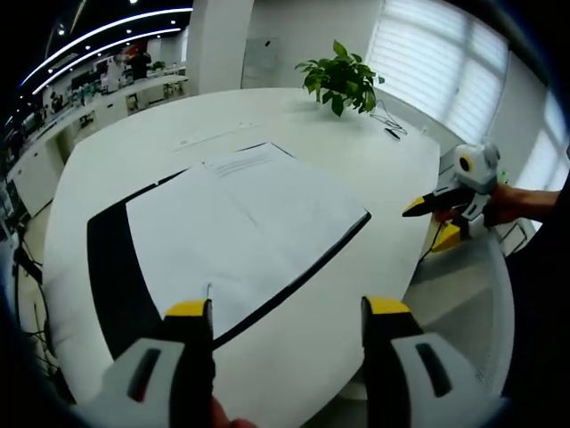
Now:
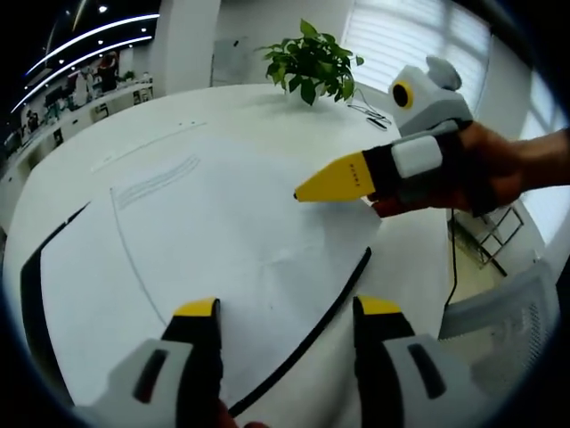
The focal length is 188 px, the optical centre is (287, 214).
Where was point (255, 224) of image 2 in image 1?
[309, 193]
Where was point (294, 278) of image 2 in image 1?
[330, 219]
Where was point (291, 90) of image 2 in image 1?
[324, 102]
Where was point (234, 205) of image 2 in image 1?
[297, 182]
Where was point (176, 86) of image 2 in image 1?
[209, 81]
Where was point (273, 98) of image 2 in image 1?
[308, 106]
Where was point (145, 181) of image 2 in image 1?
[233, 162]
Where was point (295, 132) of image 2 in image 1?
[328, 139]
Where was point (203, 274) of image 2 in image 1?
[285, 212]
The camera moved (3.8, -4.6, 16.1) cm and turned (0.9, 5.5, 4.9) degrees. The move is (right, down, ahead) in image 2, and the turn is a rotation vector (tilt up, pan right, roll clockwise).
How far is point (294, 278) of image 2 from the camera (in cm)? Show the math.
Match in image 1: (330, 219)
Lens distortion: small
Corrected for the turn = (330, 219) rotated by (-0.9, -5.5, -4.9) degrees = (312, 219)
Parallax in y = 219 - 278 = -59 px
Pixels from centre = 219 - 214 = 5 px
Depth = (focal length * move down - pixels from centre * move ahead) / parallax = (188 * (-4.6) - 5 * 16.1) / (-59) = (-864.8 - 80.5) / (-59) = -945.3 / (-59) = 16.0 cm
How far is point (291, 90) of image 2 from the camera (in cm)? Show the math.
Match in image 1: (324, 102)
Lens distortion: too large to triangulate
Estimated depth: about 57.4 cm
